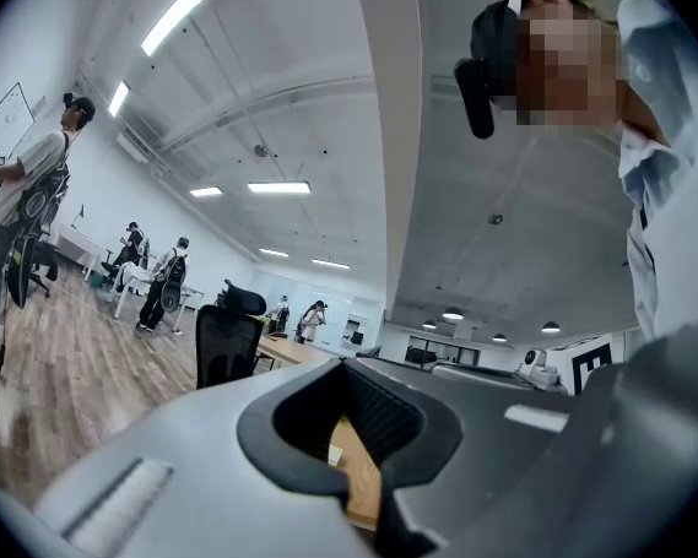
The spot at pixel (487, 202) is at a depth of 2.56 meters.
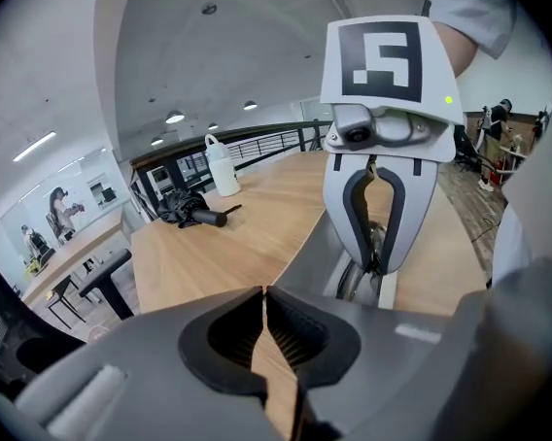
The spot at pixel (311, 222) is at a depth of 0.27 meters.
